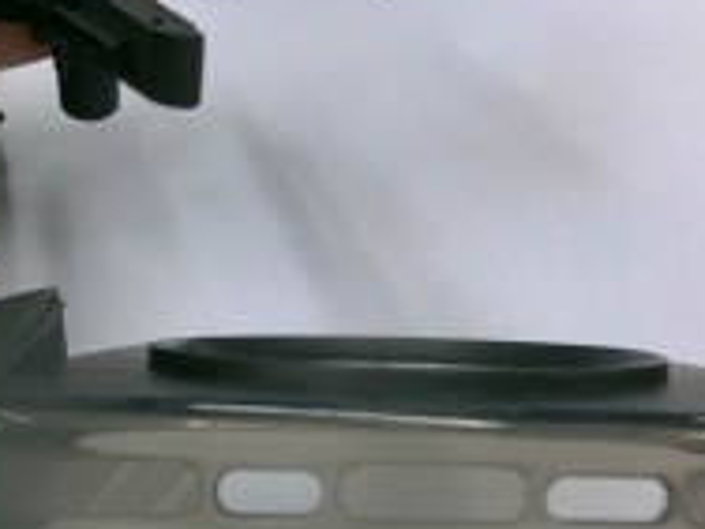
Question: i need the depth for the phone case near (429, 493)
Answer: That's 6.8 cm.

Question: What's the range from the camera to the surface at (586, 148)?
Answer: I'd estimate 35.1 cm.

Question: Camera-to-surface at (406, 482) range?
Answer: Its depth is about 6.8 cm.

Question: Where along the depth axis is the surface at (489, 328), counting from the camera?
Answer: Around 28.3 cm.

Question: Need depth of the surface at (121, 148) from the camera.
Answer: It's roughly 38.7 cm from the lens.

Question: Guess how far the surface at (399, 482) is from the lens.
Answer: Roughly 6.8 cm.

Question: What's the camera's distance to the surface at (249, 287)?
Answer: The camera is 31.0 cm from the surface at (249, 287).

Question: Is the surface at (39, 504) nearer than 3 cm to the camera or not?
Answer: no

